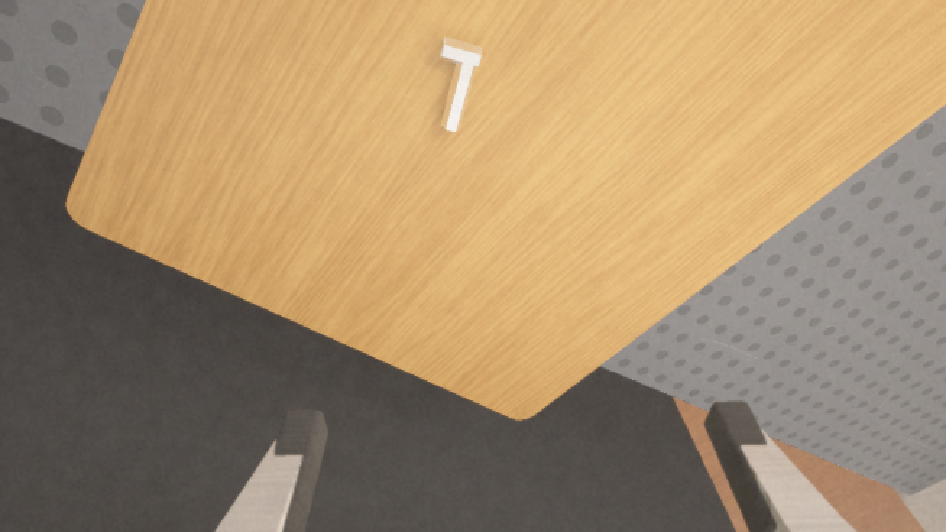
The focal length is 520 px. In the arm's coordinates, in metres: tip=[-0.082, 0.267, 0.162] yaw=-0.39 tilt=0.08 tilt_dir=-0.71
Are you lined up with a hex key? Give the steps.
Hex key: at (460, 80)
Going straight down, the gripper lands at: (460, 111)
Error right in the picture ≈ 0.000 m
Error up in the picture ≈ 0.015 m
Picture right, in the arm's axes = (cos(yaw), sin(yaw)) = (cos(-0.39), sin(-0.39)) = (0.925, -0.380)
Picture up, in the arm's axes = (-sin(yaw), cos(yaw)) = (0.380, 0.925)
Move = error right × picture right + error up × picture up = 0.000 × (0.925, -0.380) + 0.015 × (0.380, 0.925) = (0.006, 0.014) m
New position = tip + move = (-0.082, 0.267) + (0.006, 0.014) = (-0.076, 0.281) m
Distance to move = √(0.006² + 0.014²) = 0.015 m
Lined up (within 0.02 m)? 0.015 < 0.02, so yes
